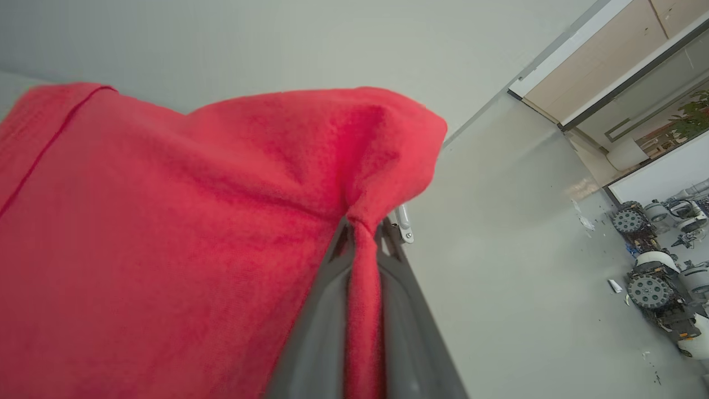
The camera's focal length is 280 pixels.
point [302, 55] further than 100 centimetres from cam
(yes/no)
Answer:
no
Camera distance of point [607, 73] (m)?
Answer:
Estimated at 2.906 metres.
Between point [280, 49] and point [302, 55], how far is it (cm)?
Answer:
About 3.9 centimetres.
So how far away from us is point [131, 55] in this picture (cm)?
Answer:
It's roughly 43.8 centimetres from the lens.
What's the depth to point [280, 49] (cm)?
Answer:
47.7 centimetres from the camera.
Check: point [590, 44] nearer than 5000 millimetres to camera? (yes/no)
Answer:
yes
